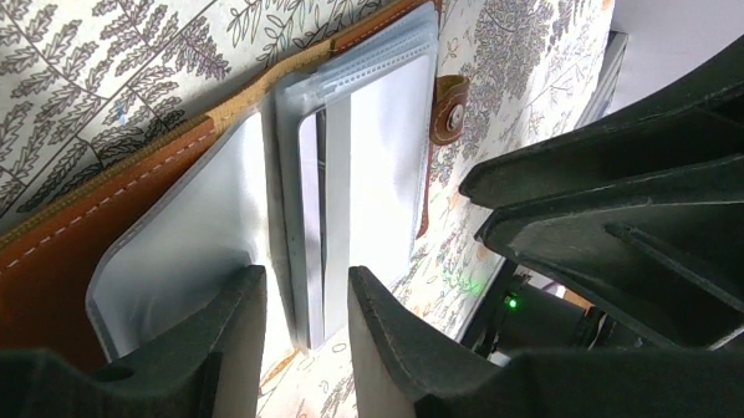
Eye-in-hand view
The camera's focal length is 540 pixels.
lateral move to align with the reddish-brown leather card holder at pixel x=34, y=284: left by 45 mm
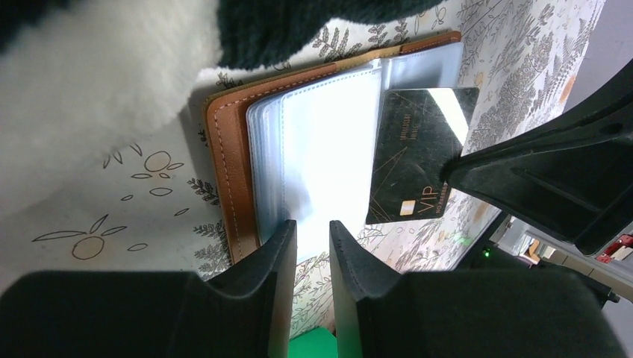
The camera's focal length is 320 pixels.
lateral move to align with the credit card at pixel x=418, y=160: right by 59 mm
